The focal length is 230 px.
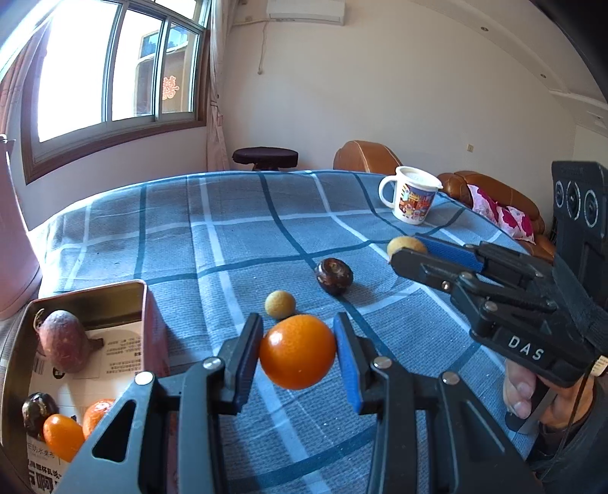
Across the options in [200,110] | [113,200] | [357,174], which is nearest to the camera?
[113,200]

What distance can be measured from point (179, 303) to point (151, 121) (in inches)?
69.64

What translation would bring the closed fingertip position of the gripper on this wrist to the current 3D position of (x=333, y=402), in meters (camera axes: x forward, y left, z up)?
(0.011, -0.026, -0.066)

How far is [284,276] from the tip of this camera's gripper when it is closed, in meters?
0.125

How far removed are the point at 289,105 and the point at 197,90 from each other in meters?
0.955

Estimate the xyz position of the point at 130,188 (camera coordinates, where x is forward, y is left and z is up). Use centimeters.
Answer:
(30.3, 27.9, 12.0)

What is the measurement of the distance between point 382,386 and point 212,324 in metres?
0.158

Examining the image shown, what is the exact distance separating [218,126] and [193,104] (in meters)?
0.369

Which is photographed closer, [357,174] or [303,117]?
[357,174]

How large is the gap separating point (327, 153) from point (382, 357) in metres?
2.504

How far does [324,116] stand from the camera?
2057 millimetres

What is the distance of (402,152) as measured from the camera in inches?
85.24

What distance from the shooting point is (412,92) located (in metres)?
1.755

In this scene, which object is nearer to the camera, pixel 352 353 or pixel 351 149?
pixel 352 353

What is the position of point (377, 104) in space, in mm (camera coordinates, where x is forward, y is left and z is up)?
(1910, -827, 1608)

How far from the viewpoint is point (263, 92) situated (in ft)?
6.374

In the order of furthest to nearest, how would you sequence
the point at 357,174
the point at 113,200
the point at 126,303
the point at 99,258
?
the point at 357,174 > the point at 113,200 > the point at 99,258 > the point at 126,303

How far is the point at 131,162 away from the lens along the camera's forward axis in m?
1.087

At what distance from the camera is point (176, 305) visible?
20.0cm

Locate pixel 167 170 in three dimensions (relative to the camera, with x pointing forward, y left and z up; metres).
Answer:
(1.522, 1.016, 0.706)

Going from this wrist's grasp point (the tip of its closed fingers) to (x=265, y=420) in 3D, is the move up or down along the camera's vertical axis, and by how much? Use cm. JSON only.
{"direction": "down", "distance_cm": 7.1}

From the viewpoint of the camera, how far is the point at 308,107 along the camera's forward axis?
201.6 cm

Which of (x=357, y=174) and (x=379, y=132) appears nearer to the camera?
(x=357, y=174)

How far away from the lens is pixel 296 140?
7.296 feet

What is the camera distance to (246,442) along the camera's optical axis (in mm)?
111

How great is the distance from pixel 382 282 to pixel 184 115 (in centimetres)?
216.7

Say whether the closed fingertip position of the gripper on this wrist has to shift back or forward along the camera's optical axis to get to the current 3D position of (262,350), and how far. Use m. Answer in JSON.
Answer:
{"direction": "back", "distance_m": 0.030}
